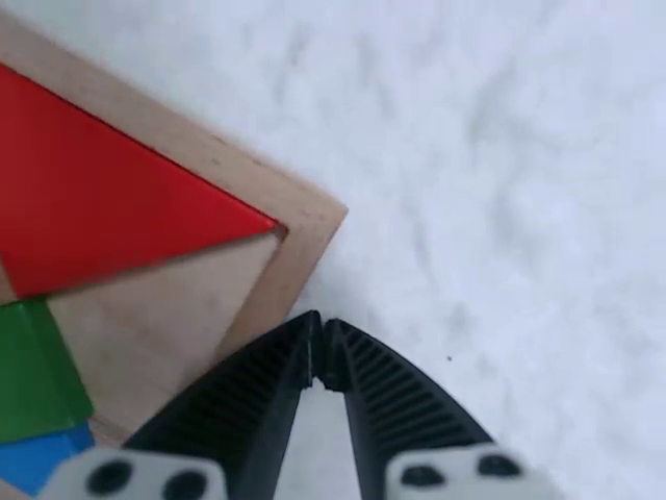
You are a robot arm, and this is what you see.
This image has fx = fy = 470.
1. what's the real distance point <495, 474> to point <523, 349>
4.4 centimeters
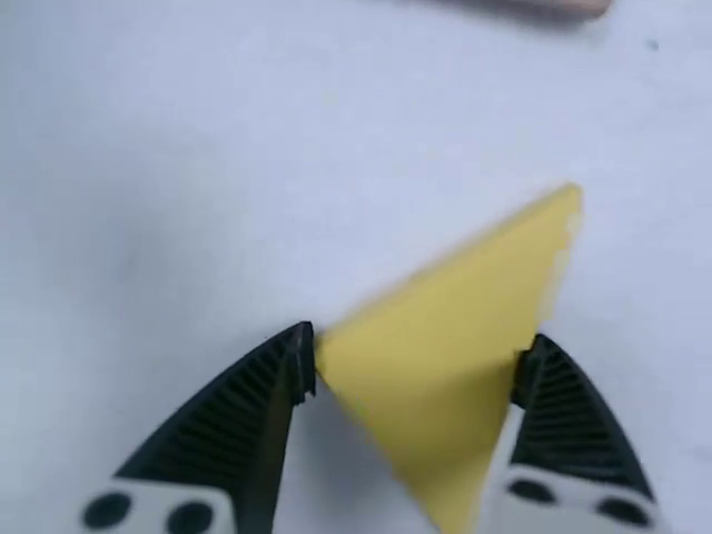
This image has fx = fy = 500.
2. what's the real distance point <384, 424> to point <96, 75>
11.2 centimeters
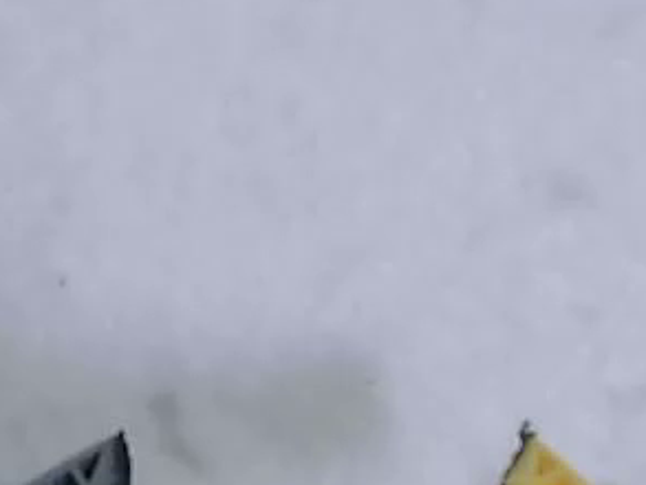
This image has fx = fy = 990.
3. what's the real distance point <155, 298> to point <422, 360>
3.9 centimeters
